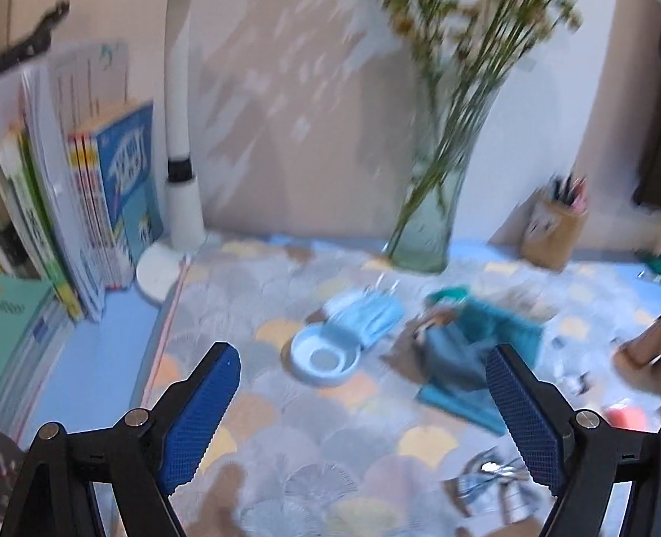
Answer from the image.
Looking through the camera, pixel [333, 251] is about 0.501 meters away.
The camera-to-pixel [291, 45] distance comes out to 0.364 meters.
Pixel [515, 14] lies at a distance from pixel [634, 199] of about 0.399 meters.
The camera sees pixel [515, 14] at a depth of 0.249 meters.
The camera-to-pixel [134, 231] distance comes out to 0.406 meters.
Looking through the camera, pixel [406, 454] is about 0.260 meters away.
